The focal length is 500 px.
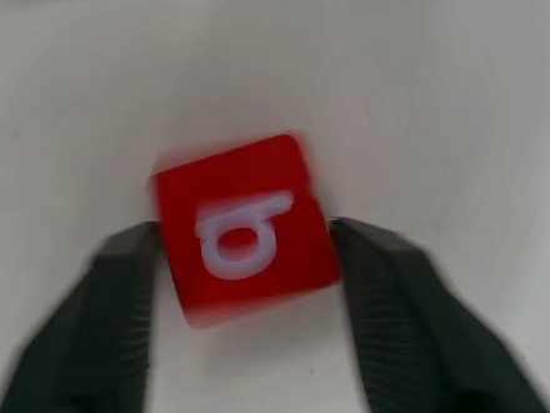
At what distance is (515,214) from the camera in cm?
11.1

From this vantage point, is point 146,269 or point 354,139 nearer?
point 146,269

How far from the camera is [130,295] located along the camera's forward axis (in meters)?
0.070

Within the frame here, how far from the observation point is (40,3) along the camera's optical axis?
0.098 meters

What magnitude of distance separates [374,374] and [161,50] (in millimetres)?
75

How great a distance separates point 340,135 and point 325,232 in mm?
26

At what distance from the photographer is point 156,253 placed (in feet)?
0.300

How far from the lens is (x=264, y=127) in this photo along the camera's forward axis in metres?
0.109

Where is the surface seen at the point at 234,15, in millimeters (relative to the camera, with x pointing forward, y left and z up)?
(105, 9, 41)

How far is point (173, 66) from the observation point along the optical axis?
0.104 m

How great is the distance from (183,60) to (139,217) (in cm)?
3.5

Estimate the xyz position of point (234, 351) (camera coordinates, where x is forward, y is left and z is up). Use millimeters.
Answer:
(100, 8, -29)

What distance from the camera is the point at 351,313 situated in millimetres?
91

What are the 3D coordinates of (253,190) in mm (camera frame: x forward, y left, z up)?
(96, 4, 3)

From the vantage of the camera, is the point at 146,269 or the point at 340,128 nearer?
the point at 146,269

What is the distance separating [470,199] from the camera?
111 mm

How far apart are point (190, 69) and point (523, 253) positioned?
3.20 inches

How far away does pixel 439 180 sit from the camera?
0.363ft

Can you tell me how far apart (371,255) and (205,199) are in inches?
1.32
